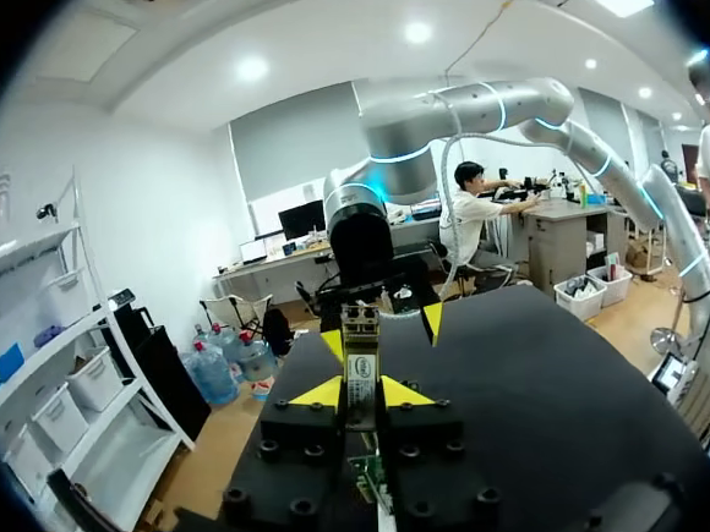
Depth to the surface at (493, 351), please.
41.9 cm
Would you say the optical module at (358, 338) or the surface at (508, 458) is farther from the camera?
The surface at (508, 458)
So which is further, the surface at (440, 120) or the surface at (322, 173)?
The surface at (322, 173)
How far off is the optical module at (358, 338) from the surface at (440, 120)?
36.0 cm
